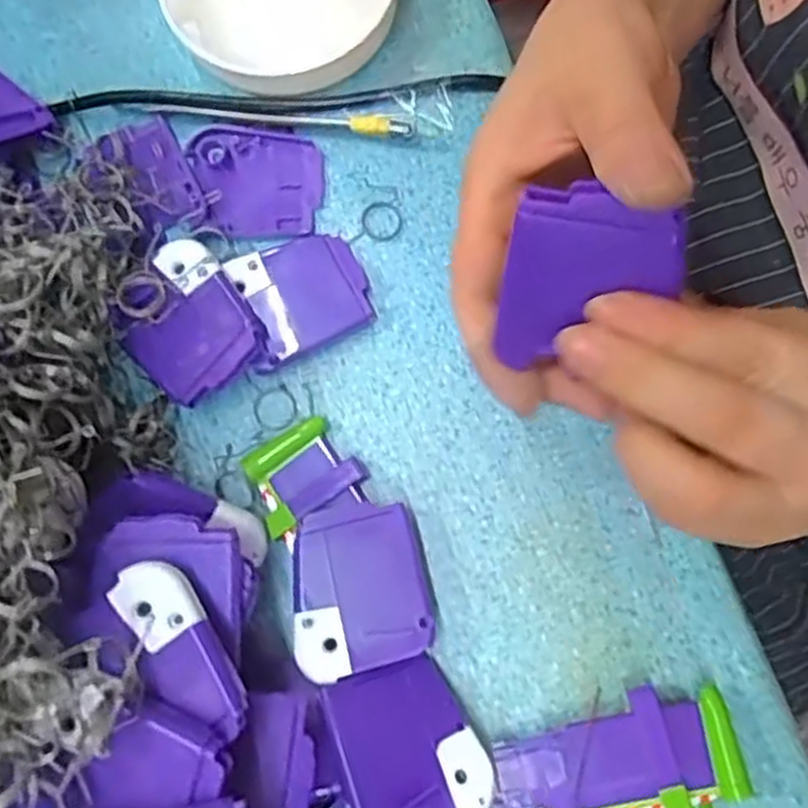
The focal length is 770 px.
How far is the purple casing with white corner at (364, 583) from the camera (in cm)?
30.3
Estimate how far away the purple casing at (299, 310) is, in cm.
33.6
